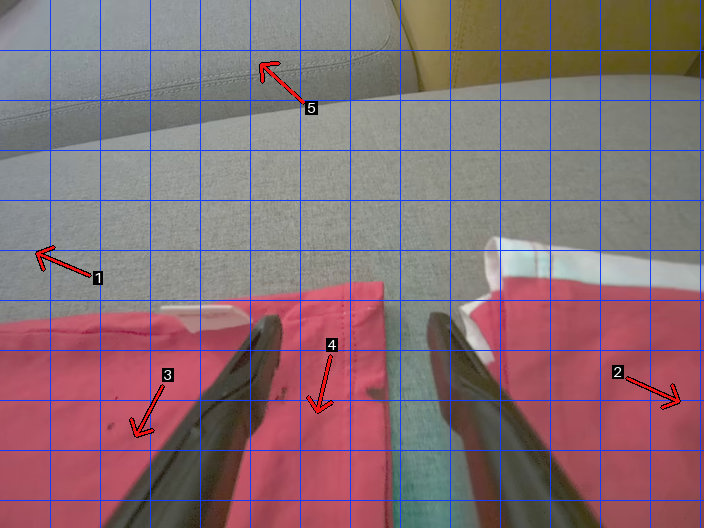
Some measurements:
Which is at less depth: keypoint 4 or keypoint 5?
keypoint 4
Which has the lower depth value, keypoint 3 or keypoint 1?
keypoint 3
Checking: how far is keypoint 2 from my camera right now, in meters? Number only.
0.096
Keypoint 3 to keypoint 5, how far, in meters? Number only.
0.388
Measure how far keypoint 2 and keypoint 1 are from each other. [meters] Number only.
0.289
